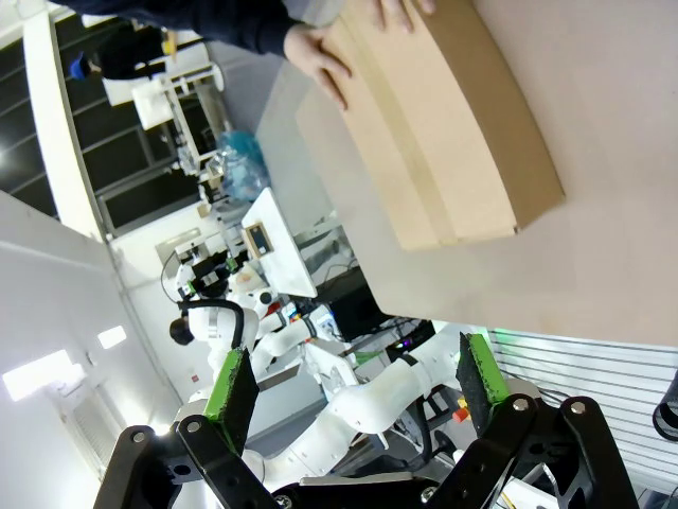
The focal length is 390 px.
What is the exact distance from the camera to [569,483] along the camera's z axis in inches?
3.09

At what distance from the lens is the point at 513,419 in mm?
87

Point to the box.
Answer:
(456, 139)

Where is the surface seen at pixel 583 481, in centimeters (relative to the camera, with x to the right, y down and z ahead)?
(6.0, 5.2, 6.8)

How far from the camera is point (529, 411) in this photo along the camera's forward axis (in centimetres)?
8.9

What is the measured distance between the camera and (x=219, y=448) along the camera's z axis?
9.1 cm

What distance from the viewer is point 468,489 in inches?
2.78

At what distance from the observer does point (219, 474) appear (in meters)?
0.081

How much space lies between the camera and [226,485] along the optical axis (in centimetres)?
7.8

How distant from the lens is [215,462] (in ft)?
0.278

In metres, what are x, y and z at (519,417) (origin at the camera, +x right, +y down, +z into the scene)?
(0.048, 0.039, 0.087)
